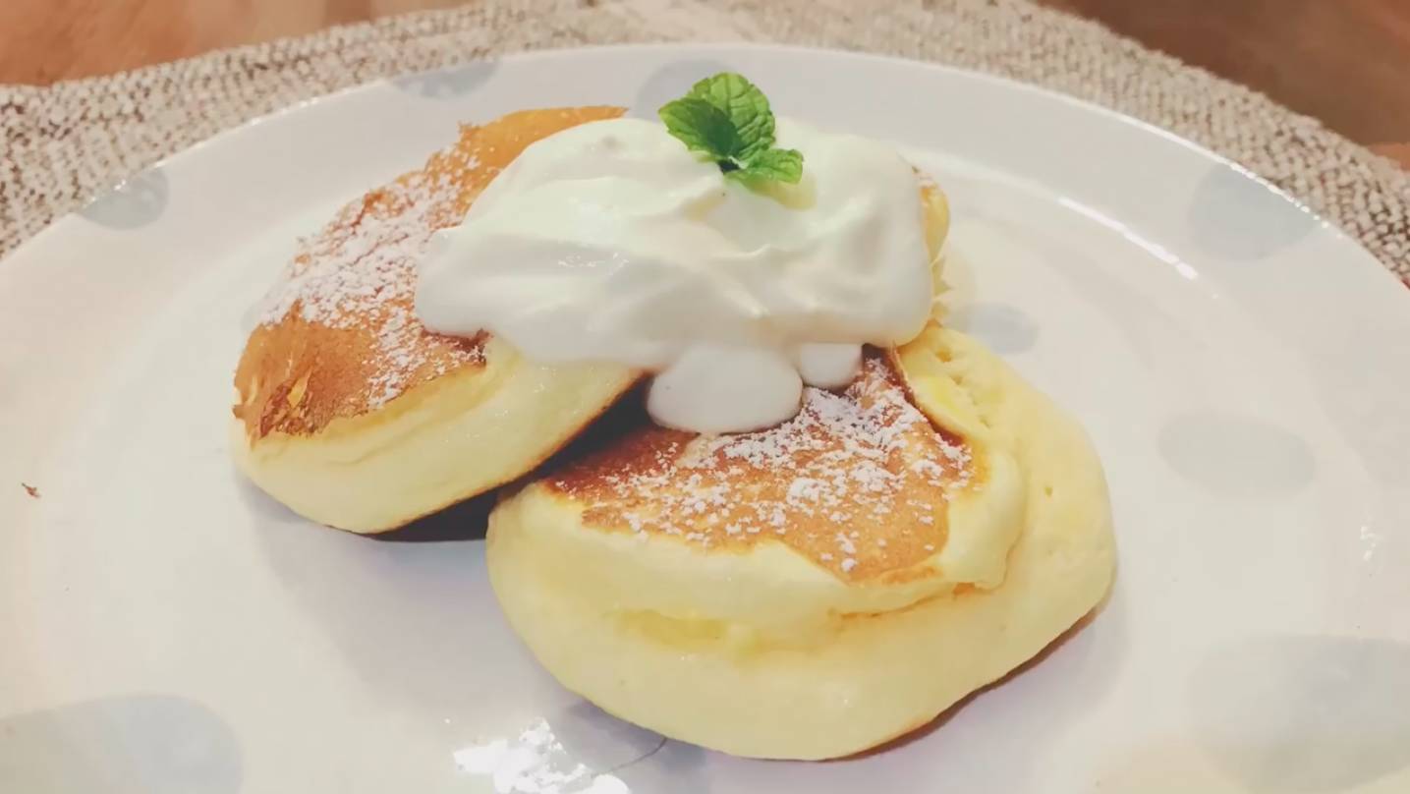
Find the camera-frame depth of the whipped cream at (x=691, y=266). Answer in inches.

Roughly 10.2 in from the viewpoint.

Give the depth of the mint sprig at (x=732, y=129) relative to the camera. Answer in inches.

Depth: 11.1 in.

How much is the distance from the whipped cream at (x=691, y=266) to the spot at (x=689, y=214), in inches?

It's about 0.5 in.

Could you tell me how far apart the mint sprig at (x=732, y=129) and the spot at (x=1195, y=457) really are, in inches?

Best guess: 4.1 in.

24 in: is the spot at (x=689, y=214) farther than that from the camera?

No

